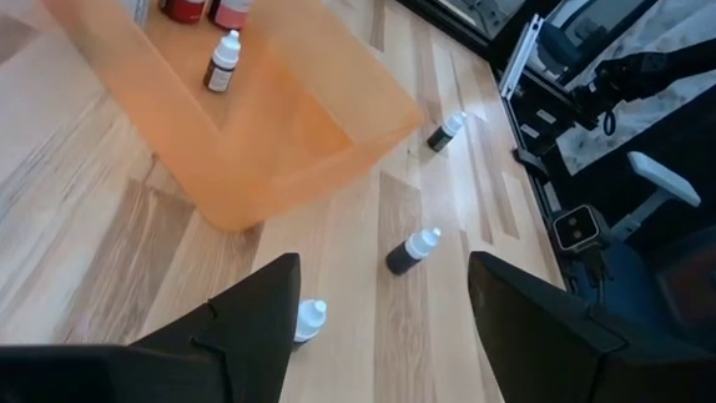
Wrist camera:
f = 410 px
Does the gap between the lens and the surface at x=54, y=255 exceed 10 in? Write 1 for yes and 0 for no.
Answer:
0
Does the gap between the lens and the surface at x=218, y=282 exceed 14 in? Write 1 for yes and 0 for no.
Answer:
0
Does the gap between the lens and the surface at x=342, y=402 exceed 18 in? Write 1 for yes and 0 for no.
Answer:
0
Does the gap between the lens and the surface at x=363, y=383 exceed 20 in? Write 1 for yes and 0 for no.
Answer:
0
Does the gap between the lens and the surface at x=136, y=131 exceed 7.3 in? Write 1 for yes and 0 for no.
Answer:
1
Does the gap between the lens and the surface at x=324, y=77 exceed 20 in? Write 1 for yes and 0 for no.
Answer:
0
